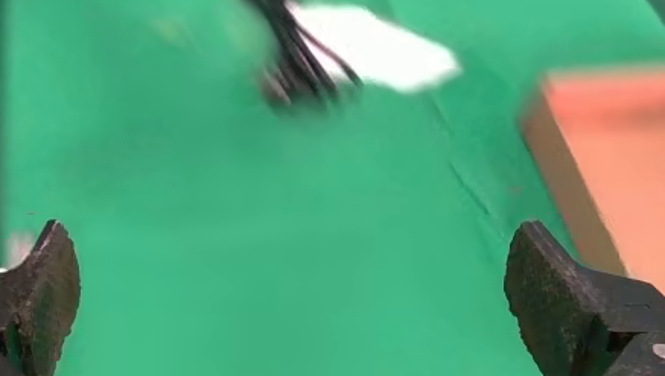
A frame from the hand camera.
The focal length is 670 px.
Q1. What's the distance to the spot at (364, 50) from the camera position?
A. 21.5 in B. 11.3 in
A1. A.

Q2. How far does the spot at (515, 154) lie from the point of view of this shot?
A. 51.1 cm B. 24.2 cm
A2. A.

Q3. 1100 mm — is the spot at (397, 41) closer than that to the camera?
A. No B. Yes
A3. B.

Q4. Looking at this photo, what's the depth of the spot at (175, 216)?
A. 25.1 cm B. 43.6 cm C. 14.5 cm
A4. B.

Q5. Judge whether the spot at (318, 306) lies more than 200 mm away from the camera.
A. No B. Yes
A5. B.

